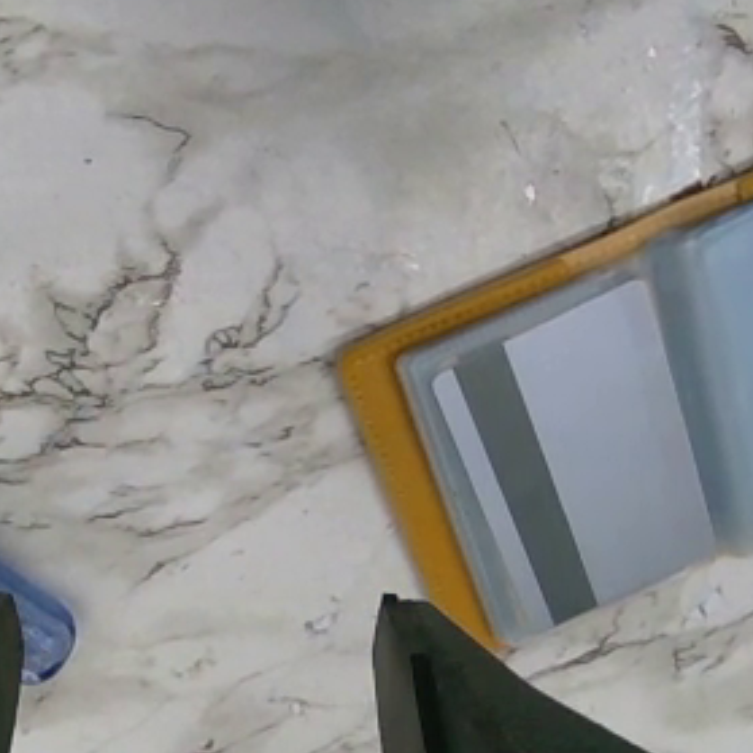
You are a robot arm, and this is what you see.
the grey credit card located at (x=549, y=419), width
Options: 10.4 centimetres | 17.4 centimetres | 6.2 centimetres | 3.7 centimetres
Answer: 6.2 centimetres
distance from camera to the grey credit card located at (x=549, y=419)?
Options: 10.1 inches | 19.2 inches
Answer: 10.1 inches
